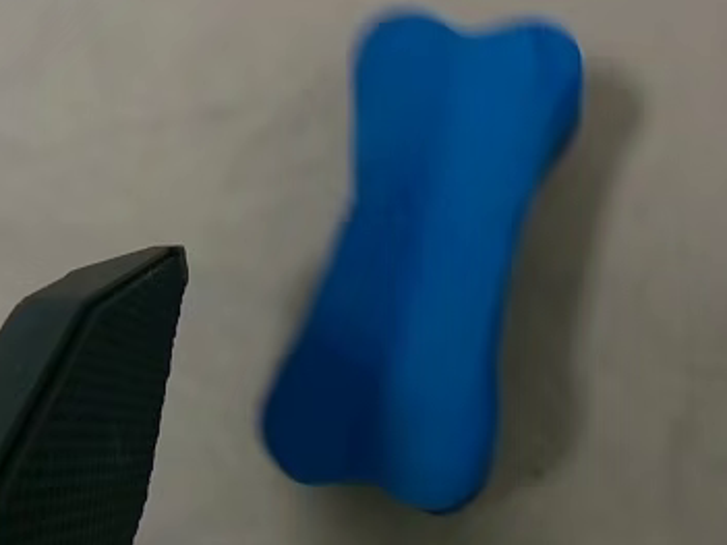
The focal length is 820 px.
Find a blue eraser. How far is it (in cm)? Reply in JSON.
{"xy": [386, 386], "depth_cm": 10.8}
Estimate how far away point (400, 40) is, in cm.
13.0
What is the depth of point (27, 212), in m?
0.149
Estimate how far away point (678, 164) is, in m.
0.133
